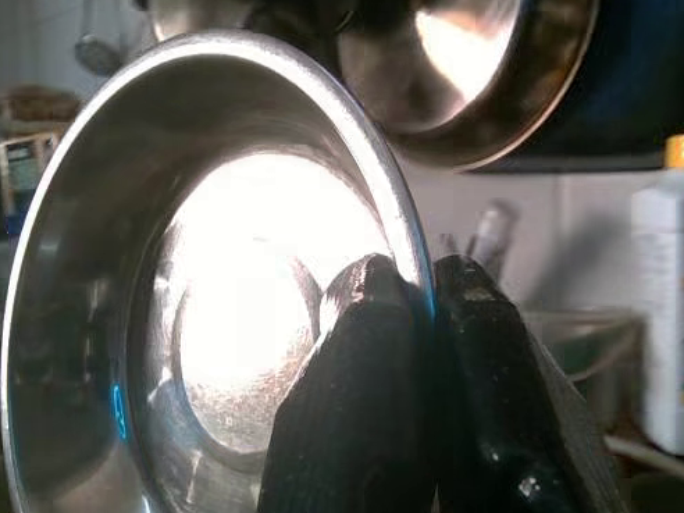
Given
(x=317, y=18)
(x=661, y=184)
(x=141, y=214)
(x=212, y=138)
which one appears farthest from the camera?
(x=317, y=18)

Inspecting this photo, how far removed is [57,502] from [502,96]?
403 millimetres

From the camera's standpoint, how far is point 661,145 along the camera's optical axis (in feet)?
1.391

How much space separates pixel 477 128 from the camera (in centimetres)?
47.4

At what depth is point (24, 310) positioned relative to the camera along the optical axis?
17.7cm

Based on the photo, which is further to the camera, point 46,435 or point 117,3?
point 117,3

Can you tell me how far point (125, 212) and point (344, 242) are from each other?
81mm

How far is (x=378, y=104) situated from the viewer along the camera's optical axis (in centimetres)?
53.2

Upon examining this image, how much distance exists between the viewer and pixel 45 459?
0.574ft

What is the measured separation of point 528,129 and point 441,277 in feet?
1.336

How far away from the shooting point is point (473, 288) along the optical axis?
8.2 cm

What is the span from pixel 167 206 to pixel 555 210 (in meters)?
0.418

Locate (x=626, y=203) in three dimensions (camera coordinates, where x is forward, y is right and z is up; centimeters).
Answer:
(47.8, 24.9, 4.6)

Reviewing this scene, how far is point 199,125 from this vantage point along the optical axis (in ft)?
0.519

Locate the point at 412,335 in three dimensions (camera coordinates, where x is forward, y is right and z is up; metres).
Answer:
(0.071, 0.009, -0.010)

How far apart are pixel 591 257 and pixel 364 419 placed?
0.496m

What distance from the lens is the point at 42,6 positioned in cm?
92.3

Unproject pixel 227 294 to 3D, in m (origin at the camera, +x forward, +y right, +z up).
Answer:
(0.170, -0.034, -0.011)

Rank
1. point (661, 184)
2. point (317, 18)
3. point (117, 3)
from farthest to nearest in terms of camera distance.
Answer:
point (117, 3)
point (317, 18)
point (661, 184)

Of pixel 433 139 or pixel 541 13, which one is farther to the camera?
pixel 433 139

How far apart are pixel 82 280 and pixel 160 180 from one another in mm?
43

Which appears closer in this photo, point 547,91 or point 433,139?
point 547,91

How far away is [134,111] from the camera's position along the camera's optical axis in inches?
5.97
